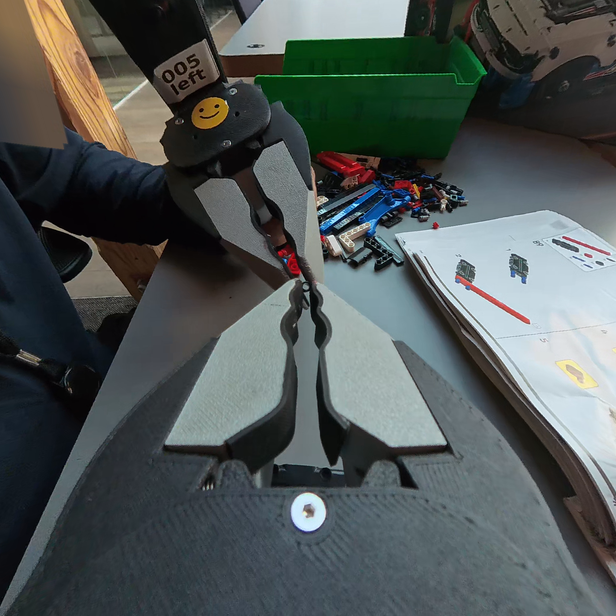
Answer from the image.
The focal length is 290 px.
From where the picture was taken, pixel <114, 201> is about 31.4 centimetres away.
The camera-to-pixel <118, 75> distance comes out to 337.7 centimetres.
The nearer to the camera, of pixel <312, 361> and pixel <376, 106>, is pixel <312, 361>.
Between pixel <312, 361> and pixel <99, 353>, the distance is 23.8 centimetres.
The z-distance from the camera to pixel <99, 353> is 30.8 centimetres.
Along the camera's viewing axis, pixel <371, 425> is 6.8 centimetres out.
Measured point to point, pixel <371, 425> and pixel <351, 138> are 44.8 centimetres apart.
